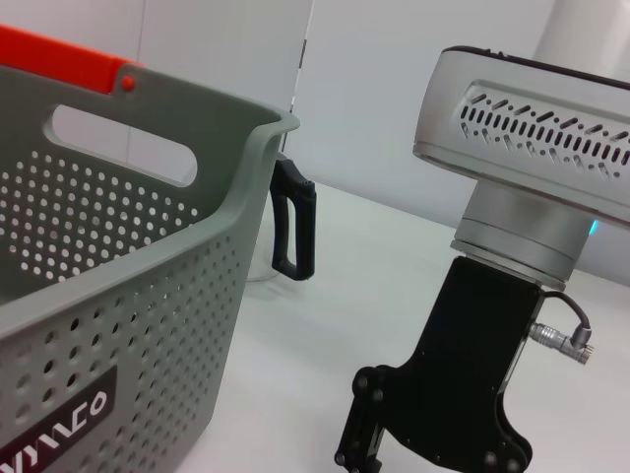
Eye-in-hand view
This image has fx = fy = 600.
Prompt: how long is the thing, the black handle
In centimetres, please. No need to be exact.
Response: ~11 cm

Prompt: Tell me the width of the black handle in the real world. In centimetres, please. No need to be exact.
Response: ~4 cm

